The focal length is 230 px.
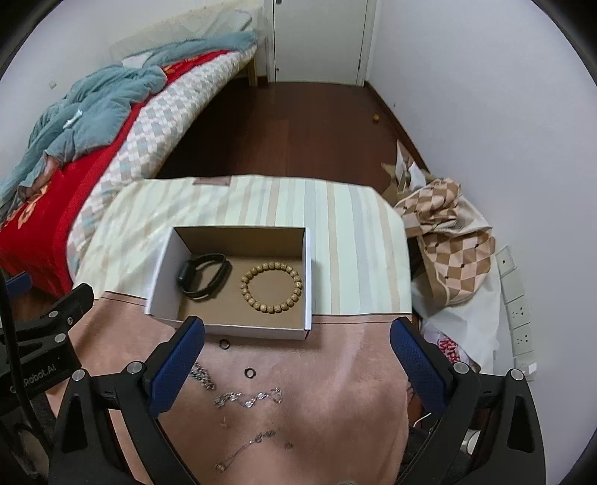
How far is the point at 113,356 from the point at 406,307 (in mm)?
435

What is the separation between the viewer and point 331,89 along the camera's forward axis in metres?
1.654

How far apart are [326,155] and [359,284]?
3.313 ft

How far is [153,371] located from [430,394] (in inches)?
3.93

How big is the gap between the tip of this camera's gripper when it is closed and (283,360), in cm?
15.7

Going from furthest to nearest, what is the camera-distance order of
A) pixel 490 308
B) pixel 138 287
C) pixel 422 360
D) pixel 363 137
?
pixel 363 137 > pixel 490 308 > pixel 138 287 > pixel 422 360

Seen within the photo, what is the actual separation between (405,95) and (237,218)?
144.1 centimetres

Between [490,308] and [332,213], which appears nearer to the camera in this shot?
[332,213]

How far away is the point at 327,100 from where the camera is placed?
4.988ft

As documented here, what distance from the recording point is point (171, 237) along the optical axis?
26.0 centimetres

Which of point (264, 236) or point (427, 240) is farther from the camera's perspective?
point (427, 240)

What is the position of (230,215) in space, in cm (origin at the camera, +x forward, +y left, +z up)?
(35.7, 10.8, 6.2)

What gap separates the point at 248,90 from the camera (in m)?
1.627

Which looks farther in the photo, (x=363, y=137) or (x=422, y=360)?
(x=363, y=137)

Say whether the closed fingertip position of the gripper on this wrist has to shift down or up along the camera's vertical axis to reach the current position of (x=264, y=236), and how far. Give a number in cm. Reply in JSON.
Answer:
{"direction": "up", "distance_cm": 5.7}

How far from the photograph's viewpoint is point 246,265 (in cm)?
31.5

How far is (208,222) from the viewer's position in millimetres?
348

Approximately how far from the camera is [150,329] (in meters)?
0.263

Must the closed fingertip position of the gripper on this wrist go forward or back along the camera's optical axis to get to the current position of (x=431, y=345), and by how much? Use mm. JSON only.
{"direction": "back", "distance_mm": 52}

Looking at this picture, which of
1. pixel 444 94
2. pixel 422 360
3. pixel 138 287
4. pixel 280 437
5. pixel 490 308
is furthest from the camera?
pixel 444 94

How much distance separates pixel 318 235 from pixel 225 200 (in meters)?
0.166

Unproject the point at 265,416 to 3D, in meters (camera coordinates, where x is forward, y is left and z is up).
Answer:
(0.219, 0.037, -0.192)

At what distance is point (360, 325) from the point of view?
0.277m

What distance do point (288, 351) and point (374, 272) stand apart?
0.520ft

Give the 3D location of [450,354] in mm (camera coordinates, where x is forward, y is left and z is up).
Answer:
(482, -418, -275)

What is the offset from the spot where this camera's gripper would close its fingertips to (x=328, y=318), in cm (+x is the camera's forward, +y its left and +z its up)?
(15.3, -3.9, -4.5)

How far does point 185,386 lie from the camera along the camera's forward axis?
0.756 ft
